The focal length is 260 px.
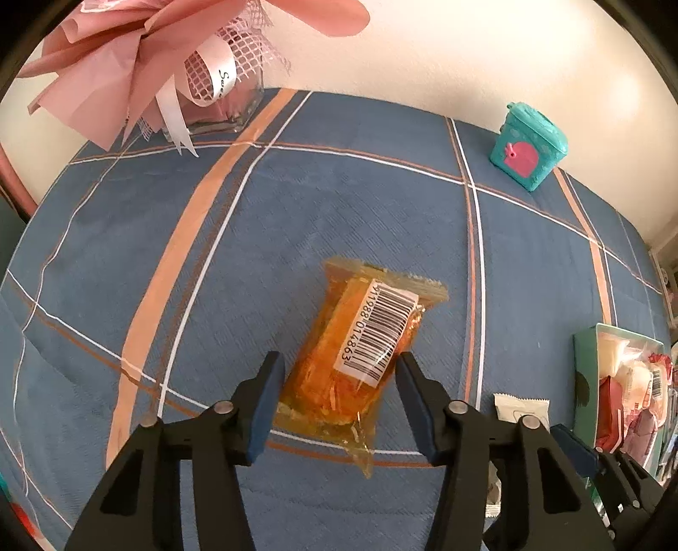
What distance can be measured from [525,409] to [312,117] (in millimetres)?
344

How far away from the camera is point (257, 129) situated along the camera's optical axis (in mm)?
235

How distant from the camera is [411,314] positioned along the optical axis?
0.114 metres

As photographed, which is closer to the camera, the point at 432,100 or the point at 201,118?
the point at 201,118

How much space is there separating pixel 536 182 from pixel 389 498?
339 mm

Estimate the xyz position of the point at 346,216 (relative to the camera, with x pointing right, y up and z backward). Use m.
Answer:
(0.007, 0.055, -0.188)

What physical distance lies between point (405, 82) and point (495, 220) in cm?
23.1

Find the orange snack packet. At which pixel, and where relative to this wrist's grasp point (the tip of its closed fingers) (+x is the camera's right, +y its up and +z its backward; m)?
[360, 352], offset (0.010, 0.010, 0.026)

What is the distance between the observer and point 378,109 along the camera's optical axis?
0.270 meters

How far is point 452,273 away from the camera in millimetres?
176

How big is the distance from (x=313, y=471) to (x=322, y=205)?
180 millimetres

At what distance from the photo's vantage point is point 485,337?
0.159 meters

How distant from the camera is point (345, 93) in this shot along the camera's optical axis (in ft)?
0.946

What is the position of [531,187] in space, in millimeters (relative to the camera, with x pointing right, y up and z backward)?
(231, 124, -231)

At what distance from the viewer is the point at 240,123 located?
24.0 centimetres

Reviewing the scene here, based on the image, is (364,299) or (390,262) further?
(390,262)

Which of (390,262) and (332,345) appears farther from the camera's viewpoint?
(390,262)

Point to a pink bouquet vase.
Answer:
[220, 98]

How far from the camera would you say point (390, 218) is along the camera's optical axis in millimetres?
190
